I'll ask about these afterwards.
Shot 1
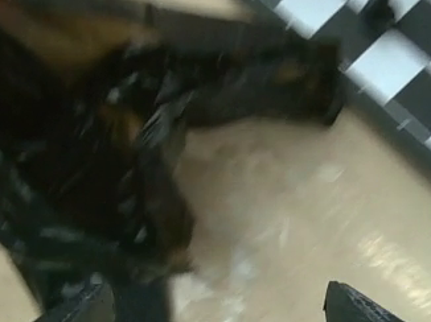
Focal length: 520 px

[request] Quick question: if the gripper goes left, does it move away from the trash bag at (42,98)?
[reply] no
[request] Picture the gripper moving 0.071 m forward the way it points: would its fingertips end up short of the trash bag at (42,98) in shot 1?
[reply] yes
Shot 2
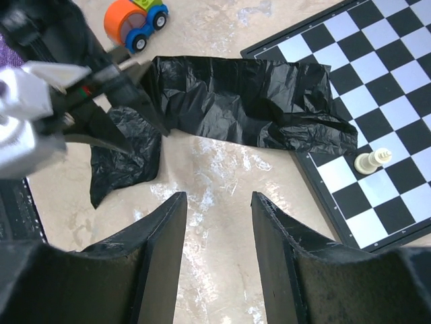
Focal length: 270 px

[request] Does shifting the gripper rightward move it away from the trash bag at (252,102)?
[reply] no
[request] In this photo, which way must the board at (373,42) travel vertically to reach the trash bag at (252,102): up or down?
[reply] down
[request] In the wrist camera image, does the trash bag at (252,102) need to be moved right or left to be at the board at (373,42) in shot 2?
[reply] right
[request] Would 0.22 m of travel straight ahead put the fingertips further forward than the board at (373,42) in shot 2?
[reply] no
